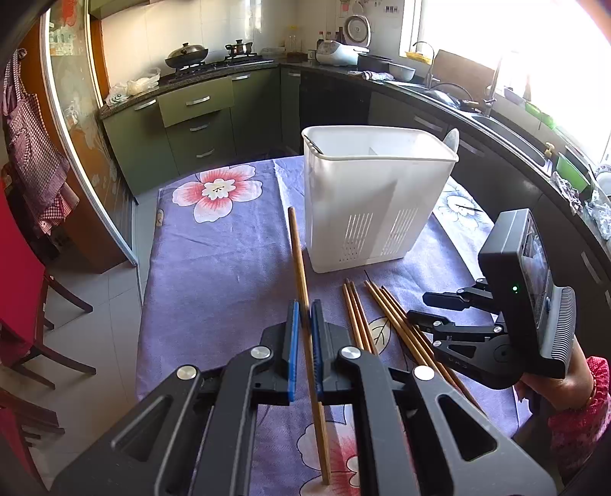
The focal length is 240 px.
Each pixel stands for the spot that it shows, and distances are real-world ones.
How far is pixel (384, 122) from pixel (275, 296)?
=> Roughly 95.2 cm.
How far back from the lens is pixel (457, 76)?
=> Roughly 79.4 cm.
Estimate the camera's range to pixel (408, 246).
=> Roughly 27.6 cm.
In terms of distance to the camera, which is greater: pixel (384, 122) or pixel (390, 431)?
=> Pixel (384, 122).
